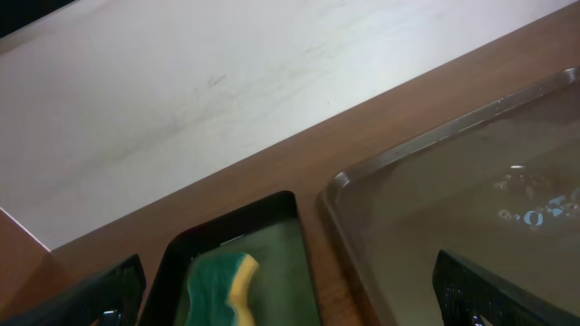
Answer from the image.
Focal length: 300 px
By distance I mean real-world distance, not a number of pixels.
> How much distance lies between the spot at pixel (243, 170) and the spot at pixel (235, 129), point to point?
8.9 cm
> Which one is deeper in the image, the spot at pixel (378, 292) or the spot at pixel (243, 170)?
the spot at pixel (243, 170)
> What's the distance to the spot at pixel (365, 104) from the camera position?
62.0 cm
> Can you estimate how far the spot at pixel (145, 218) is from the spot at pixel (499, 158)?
61.0 cm
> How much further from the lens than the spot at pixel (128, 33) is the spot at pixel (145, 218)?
9.2 cm
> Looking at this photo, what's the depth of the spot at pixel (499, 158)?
33.5 cm
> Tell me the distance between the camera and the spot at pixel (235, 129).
61.2 cm
